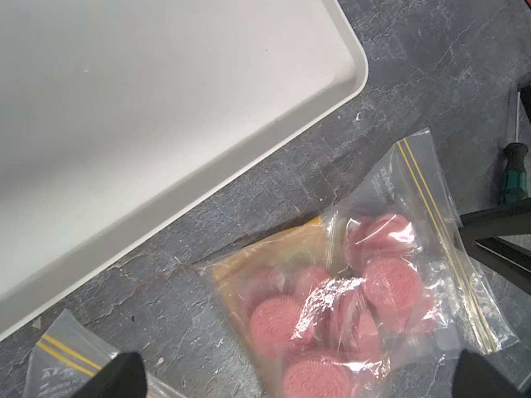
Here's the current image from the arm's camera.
which way in the cam pic up or down so the jaws face the tray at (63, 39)
=> up
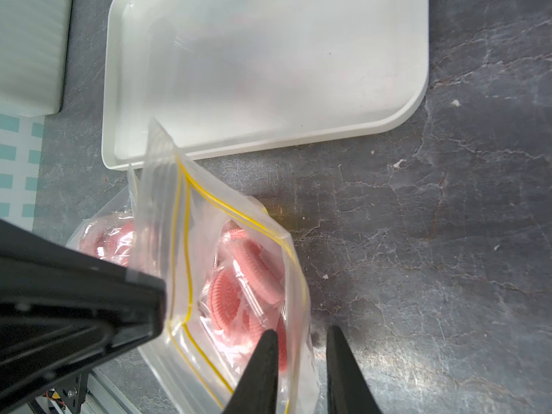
which way in the cam pic up or down so the jaws face the white tray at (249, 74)
=> up
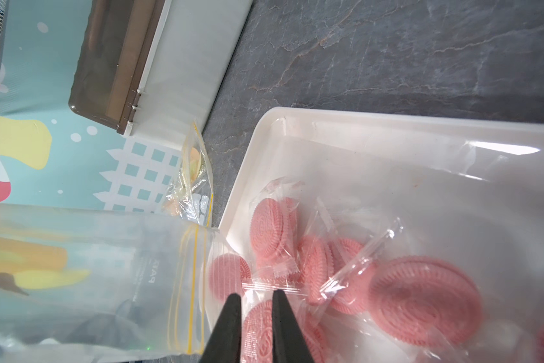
which way in the cam pic up or down so the jaws face the white tray at (469, 178)
=> up
